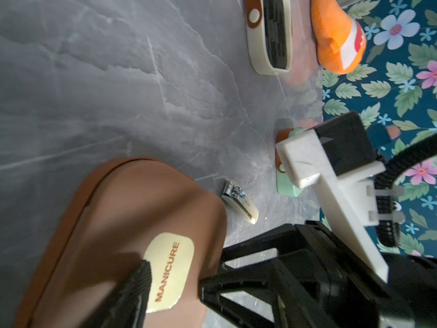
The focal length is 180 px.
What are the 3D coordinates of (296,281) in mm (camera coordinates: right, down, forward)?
(32, 46, 77)

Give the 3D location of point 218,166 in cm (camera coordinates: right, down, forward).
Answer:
(-0.1, 0.2, 18.1)

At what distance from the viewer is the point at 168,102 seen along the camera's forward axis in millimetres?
133

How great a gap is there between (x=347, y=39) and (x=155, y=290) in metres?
0.582

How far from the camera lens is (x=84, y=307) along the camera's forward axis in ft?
0.241

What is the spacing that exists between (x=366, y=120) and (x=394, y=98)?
8.0 centimetres

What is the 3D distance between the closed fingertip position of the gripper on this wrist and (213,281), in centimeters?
3.2

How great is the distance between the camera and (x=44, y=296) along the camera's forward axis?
6.8 centimetres

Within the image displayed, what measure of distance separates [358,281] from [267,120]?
8.15 inches

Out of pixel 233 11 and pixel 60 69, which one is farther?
pixel 233 11

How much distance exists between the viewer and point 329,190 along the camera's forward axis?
0.362ft

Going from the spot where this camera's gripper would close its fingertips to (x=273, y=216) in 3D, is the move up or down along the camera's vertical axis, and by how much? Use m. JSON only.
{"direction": "down", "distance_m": 0.030}

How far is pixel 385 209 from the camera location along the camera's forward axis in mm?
115

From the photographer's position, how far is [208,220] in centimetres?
13.3

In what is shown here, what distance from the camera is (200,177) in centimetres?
16.2

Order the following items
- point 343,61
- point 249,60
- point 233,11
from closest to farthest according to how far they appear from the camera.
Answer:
point 233,11 < point 249,60 < point 343,61

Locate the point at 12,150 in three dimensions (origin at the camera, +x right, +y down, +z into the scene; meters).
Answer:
(-0.086, -0.005, 0.073)

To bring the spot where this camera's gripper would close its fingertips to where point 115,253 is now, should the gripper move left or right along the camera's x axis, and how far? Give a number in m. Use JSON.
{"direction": "left", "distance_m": 0.044}

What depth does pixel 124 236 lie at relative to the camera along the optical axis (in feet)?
0.280

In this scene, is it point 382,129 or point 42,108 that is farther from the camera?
point 382,129

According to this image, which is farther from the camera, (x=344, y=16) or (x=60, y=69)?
(x=344, y=16)

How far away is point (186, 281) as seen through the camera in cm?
11.6

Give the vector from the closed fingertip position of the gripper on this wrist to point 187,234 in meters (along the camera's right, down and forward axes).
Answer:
(-0.017, -0.009, 0.021)

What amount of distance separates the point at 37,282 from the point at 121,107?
0.284 ft

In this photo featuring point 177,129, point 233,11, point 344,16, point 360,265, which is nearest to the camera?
point 360,265

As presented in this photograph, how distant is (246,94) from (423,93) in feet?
2.032

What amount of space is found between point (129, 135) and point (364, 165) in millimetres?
139
